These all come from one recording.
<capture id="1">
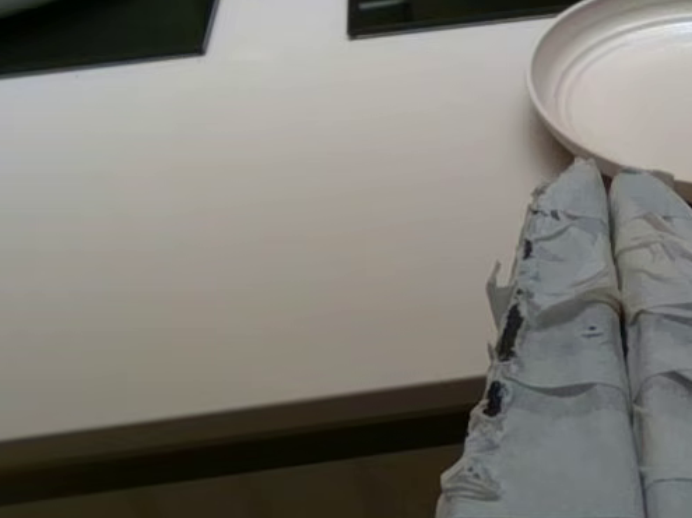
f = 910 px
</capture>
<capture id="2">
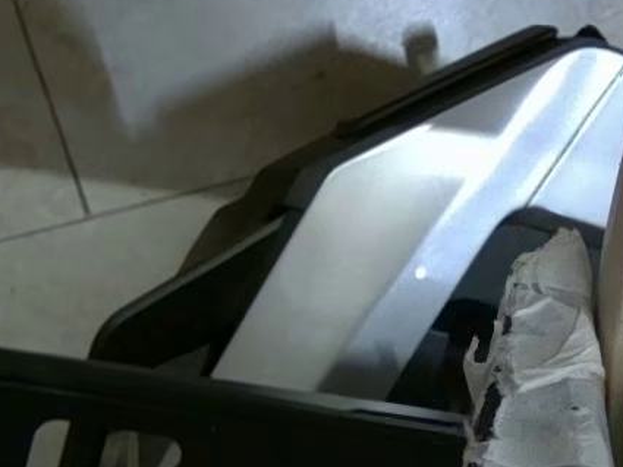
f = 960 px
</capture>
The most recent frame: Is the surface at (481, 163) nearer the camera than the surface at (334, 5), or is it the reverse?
The surface at (481, 163).
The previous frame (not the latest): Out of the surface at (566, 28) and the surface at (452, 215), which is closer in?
The surface at (452, 215).
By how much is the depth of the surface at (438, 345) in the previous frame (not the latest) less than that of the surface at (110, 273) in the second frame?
0.343 m.
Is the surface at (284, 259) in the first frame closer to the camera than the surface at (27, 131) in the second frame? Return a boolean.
True
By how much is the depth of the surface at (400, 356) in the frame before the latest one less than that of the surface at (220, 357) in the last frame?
0.139 m.
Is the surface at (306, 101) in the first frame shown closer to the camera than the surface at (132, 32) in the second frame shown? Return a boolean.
True
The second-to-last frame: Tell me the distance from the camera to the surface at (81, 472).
0.360 m.
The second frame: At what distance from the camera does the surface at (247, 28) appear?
0.679 m.
